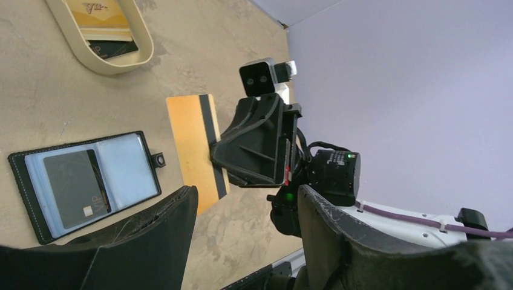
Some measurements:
**Question:** Would the grey card @ column 75, row 187 be right of centre in a horizontally flipped copy of this image?
**Answer:** yes

**Question:** In the camera view, does sliding the grey card @ column 75, row 187 away from the orange-gold credit card @ column 192, row 140 mean moving it right or left?
**Answer:** left

**Question:** If the robot's leftward approach in the camera view was meant to end in line with the orange-gold credit card @ column 192, row 140, which error did it make, overshot or stopped short?
**Answer:** stopped short

